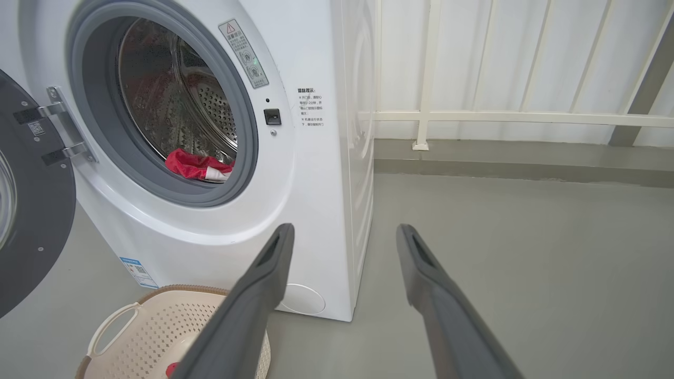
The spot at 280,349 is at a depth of 0.509 metres.
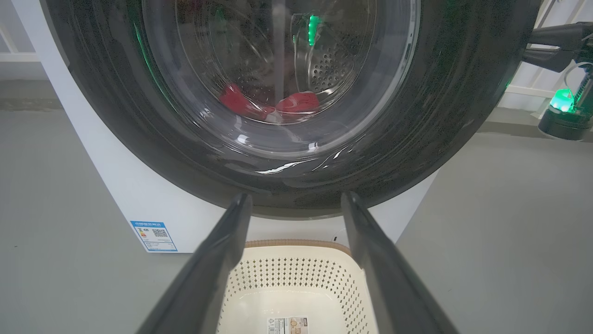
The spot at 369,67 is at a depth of 0.301 metres.
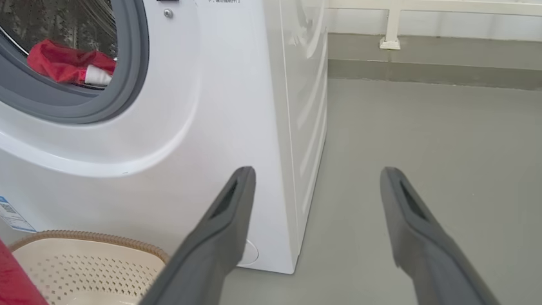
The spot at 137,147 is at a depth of 0.415 metres.
